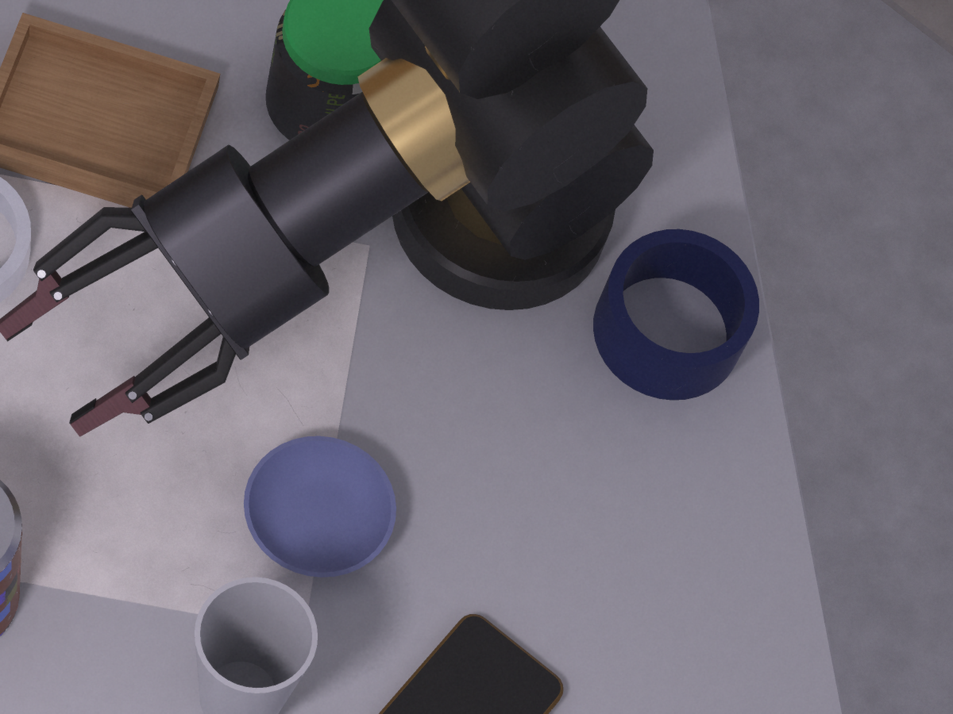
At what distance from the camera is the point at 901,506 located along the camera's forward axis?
8.543ft

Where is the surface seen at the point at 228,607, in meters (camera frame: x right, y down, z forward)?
(-0.137, 0.138, 1.571)

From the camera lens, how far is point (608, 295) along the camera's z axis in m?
1.731

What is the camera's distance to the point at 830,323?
267.6 centimetres

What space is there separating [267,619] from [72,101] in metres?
0.386

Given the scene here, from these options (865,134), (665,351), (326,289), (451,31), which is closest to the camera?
(451,31)

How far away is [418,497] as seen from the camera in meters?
1.705

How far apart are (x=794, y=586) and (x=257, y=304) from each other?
0.396m

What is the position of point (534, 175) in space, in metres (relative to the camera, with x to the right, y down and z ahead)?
(0.031, -0.097, 1.523)

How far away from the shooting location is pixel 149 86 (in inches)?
70.68

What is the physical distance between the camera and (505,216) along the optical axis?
65.52 inches

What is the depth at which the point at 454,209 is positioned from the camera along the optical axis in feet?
5.738

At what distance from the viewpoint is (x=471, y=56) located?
1.404 meters

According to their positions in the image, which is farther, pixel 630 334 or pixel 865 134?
pixel 865 134

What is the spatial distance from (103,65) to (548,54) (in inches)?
17.02

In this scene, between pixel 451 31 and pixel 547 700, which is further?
pixel 547 700

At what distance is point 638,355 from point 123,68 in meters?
0.375
